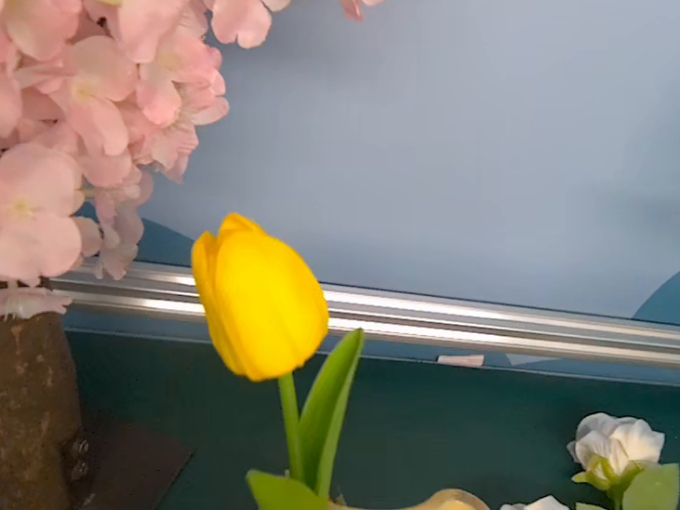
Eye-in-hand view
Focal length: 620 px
lens-to-point at (171, 491) distance ... 46.8 centimetres
the point at (457, 143) distance from lens ... 48.9 centimetres
the point at (570, 490) observed depth ... 51.0 centimetres
